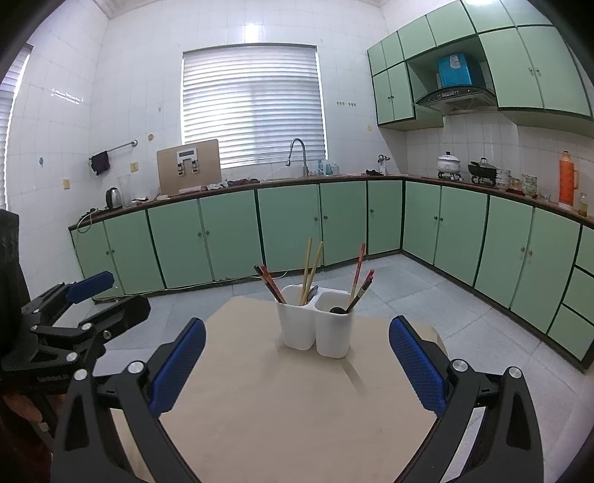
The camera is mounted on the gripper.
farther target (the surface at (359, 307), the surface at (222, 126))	The surface at (222, 126).
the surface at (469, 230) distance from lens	1.28 m.
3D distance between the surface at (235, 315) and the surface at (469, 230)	1.60 m.
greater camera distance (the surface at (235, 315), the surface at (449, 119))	The surface at (449, 119).
